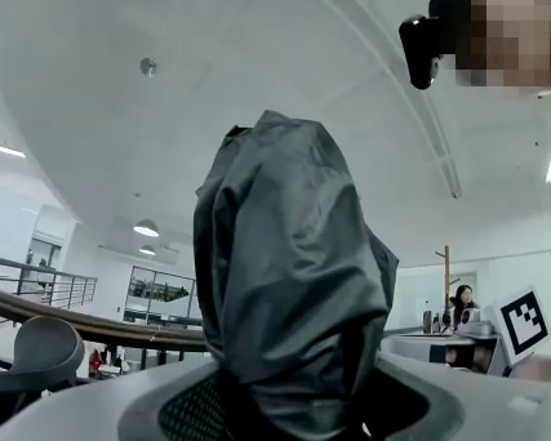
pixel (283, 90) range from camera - 2.4 meters
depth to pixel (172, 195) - 4.7 meters
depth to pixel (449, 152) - 2.2 meters
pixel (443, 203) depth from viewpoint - 3.2 meters
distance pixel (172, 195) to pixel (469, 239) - 6.5 meters
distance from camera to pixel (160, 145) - 3.4 meters
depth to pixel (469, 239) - 2.6 meters
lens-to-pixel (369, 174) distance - 3.4 meters
